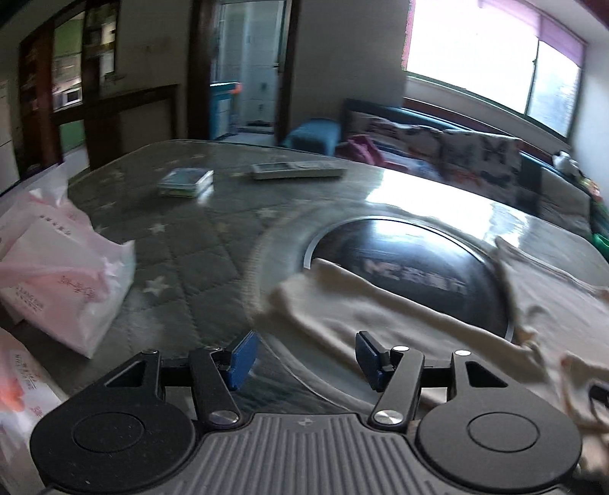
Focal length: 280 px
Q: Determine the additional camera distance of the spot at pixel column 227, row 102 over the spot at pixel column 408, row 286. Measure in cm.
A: about 256 centimeters
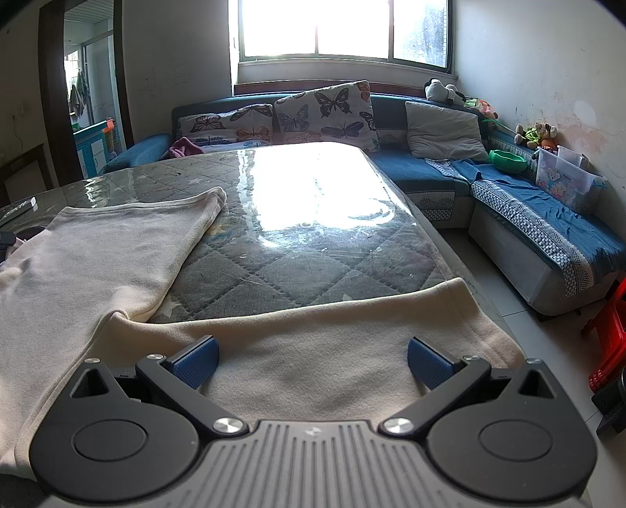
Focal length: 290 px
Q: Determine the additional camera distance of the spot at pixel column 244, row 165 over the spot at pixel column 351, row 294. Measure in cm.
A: about 24 centimeters
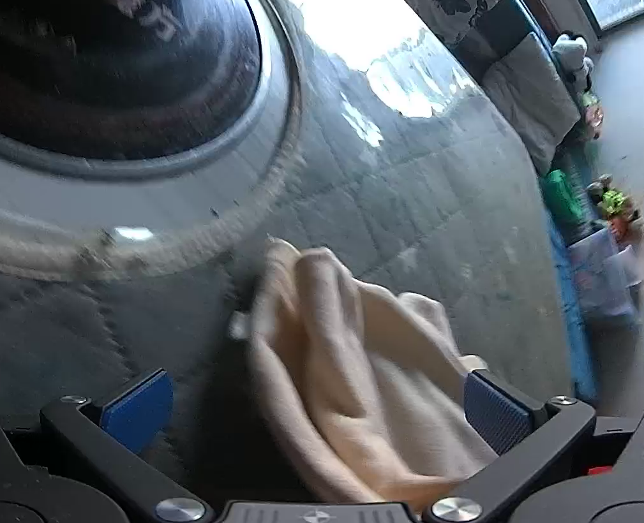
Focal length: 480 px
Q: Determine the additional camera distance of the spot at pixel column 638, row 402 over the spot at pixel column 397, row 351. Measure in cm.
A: about 147 centimeters
